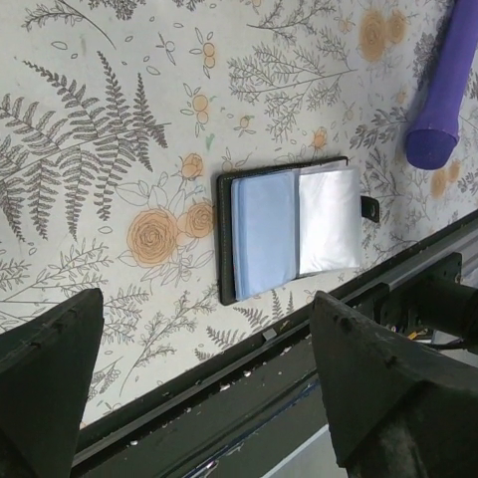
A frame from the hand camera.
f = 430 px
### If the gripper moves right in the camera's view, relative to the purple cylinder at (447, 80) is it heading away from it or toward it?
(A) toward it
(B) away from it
A

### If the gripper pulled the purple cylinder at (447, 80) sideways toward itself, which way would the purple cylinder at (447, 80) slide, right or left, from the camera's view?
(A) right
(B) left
B

